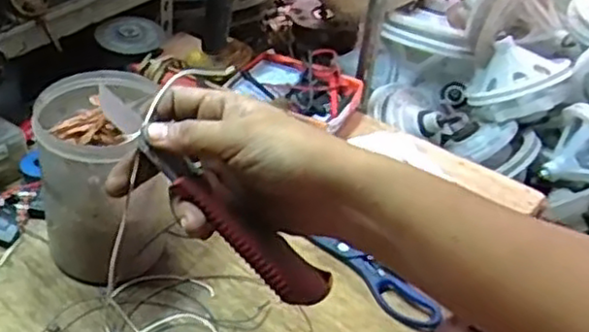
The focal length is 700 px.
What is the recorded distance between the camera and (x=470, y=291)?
36.9 centimetres

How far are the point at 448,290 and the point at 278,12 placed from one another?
1.02 meters

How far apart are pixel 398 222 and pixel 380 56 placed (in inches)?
34.06

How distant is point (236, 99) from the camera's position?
1.314 ft

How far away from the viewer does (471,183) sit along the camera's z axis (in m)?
0.94

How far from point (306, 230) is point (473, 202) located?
0.09 m

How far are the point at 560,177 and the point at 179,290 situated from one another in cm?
61.3

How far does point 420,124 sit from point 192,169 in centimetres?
74.6

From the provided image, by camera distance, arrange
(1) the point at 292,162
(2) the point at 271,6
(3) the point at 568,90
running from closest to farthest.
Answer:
(1) the point at 292,162
(3) the point at 568,90
(2) the point at 271,6

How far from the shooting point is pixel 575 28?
1.12m

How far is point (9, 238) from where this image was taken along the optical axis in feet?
2.40

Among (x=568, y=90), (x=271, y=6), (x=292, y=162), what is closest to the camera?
(x=292, y=162)

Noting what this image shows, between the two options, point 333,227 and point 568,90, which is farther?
point 568,90

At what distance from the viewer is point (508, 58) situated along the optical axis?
1.11 metres

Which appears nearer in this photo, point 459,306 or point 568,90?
point 459,306

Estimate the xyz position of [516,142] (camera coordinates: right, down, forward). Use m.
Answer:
(0.312, -0.037, 1.103)

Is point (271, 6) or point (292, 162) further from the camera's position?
point (271, 6)

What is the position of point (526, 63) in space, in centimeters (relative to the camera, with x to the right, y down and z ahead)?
(33.0, -15.2, 111.0)

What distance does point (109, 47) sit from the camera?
3.023ft

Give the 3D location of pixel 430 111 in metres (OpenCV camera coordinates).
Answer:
(0.199, -0.085, 1.130)

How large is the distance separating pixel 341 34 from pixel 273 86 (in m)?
0.40

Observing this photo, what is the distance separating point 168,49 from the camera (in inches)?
43.01

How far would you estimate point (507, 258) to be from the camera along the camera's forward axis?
0.36 m
